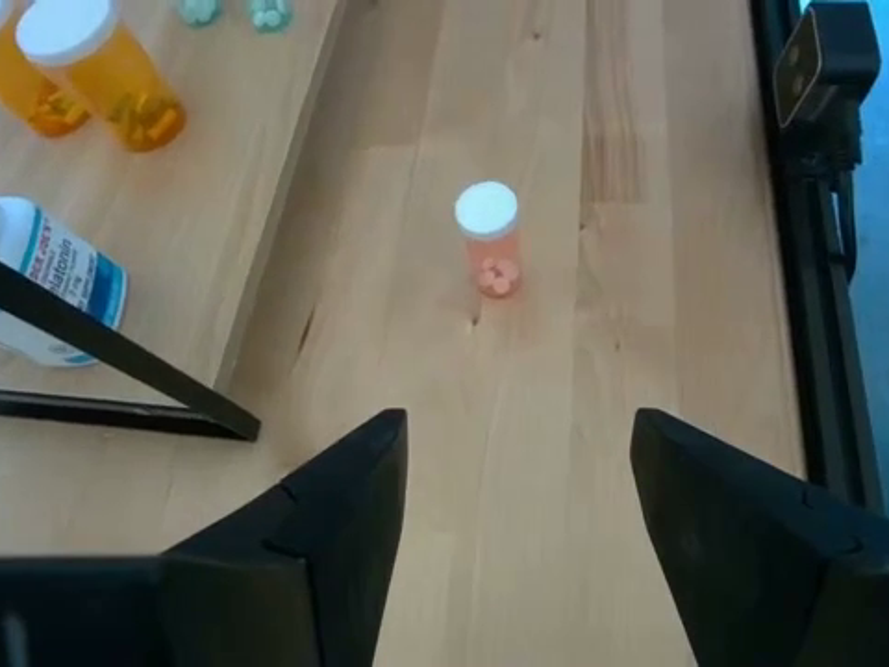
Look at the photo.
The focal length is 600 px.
Q1. Explaining to a person looking back at the camera: is the small pink bottle @ <488, 204> on their right or left relative to the white bottle @ <6, 225>?
A1. left

Q2. Between the claim that the orange bottle @ <76, 39> is further left than the small pink bottle @ <488, 204> and the claim that the small pink bottle @ <488, 204> is further left than the orange bottle @ <76, 39>, which is correct, the second claim or the first claim?
A2. the first claim

Q3. Which way should the orange bottle @ <76, 39> slide to get closer to the centre of the photo, right or left?
A3. right

